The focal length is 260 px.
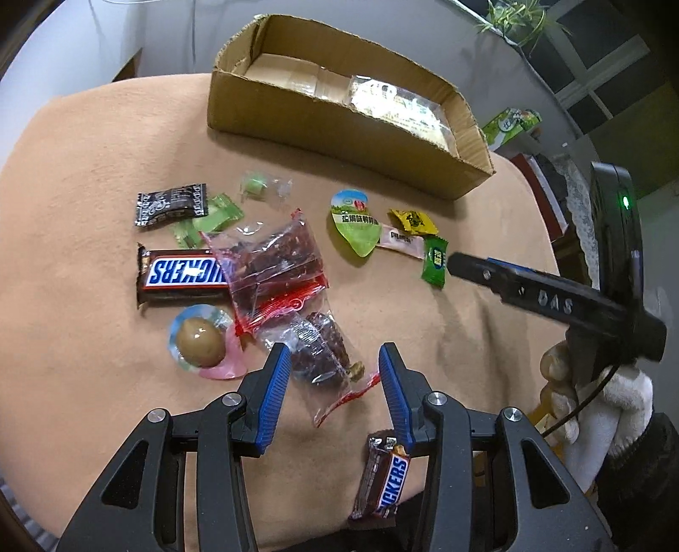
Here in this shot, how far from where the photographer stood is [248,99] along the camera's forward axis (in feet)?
0.449

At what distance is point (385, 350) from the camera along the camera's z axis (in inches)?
4.21

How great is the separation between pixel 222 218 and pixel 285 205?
4.6 cm

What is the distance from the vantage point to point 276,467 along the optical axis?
0.127 metres

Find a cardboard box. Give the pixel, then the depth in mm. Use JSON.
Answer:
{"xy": [340, 114], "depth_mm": 148}

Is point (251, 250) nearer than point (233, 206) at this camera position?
Yes

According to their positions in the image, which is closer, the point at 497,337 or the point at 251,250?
the point at 251,250

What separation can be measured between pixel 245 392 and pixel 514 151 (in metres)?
1.035

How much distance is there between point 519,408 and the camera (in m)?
0.223

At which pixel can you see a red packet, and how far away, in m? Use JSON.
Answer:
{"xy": [276, 263], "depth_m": 0.132}

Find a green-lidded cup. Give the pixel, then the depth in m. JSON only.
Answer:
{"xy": [357, 221], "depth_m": 0.174}

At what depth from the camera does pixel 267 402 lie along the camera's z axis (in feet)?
0.255

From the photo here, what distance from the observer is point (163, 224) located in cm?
14.0

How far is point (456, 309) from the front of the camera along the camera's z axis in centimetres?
21.4

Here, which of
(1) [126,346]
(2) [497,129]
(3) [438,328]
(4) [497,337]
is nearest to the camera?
(1) [126,346]

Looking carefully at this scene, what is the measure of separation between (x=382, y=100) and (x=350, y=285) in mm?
172

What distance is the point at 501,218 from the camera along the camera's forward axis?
11.63 inches

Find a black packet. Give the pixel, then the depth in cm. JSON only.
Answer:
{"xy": [172, 204], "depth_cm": 13.7}

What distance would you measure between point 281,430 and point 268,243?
10.9cm

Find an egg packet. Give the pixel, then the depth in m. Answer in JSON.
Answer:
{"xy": [200, 339], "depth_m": 0.119}

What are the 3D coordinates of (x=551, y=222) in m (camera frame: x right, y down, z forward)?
(0.695, -0.191, 0.603)

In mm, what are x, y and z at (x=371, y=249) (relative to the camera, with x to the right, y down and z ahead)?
(26, -23, 178)
